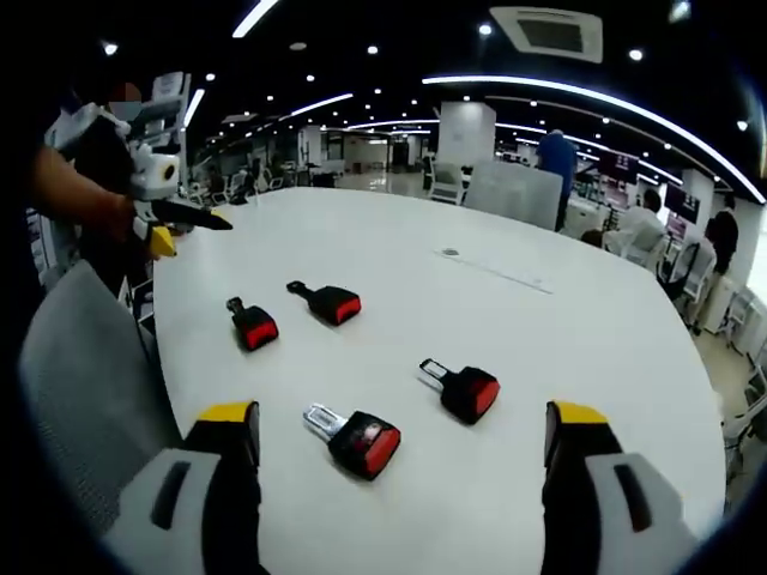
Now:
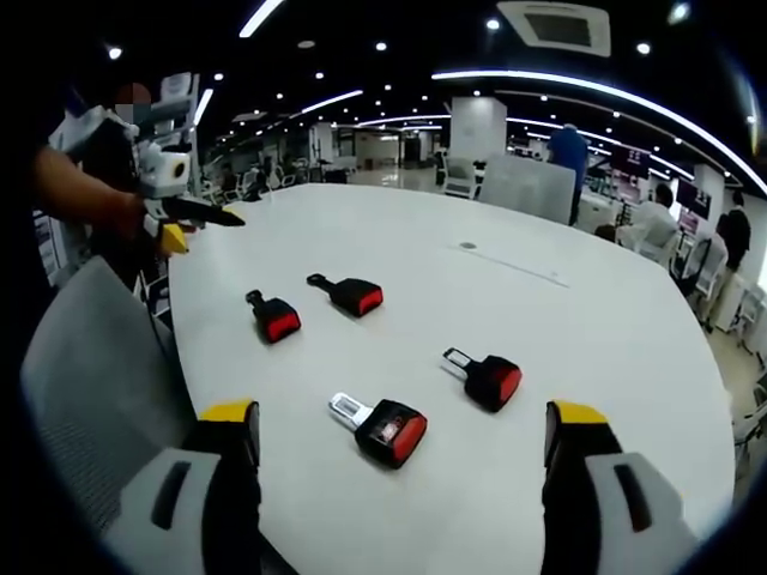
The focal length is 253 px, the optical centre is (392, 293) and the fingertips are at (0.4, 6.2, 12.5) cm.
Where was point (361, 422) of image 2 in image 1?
[334, 433]
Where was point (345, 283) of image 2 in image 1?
[324, 290]
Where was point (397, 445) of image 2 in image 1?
[370, 456]
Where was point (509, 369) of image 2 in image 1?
[487, 381]
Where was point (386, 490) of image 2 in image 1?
[362, 501]
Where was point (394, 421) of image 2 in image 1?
[367, 433]
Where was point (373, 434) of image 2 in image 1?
[346, 445]
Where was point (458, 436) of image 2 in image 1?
[434, 448]
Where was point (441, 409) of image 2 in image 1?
[417, 420]
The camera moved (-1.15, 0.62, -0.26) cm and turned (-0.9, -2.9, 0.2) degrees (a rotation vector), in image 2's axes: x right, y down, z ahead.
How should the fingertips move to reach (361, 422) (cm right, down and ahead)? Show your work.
In image 1: (334, 433)
Lens distortion: too large to triangulate
Estimated depth ≈ 20.5 cm
Right of the camera ≈ -2.8 cm
Down from the camera ≈ 11.5 cm
From the fingertips = (right, down, depth) - fingertips = (-2.8, 11.5, 20.5) - (0.4, 6.2, 12.5) = (-3.2, 5.3, 8.0) cm
Would closing now pinch that exact spot? no
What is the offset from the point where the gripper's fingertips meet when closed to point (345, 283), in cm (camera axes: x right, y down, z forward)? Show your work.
In image 1: (324, 290)
Lens distortion: small
Corrected for the turn = (324, 290) rotated by (0.9, 2.9, -0.2) degrees = (338, 286)
Parallax in x = 338 - 345 = -7 px, too small to triangulate
Estimated depth ≈ 37.0 cm
Right of the camera = (x - centre x) · depth / focal length = (345 - 392) · 37.0 / 253 = -6.9 cm
Down from the camera = (y - centre y) · depth / focal length = (283 - 293) · 37.0 / 253 = -1.5 cm
From the fingertips = (right, down, depth) - fingertips = (-6.9, -1.5, 37.0) - (0.4, 6.2, 12.5) = (-7.3, -7.7, 24.5) cm
Would closing now pinch that exact spot? no
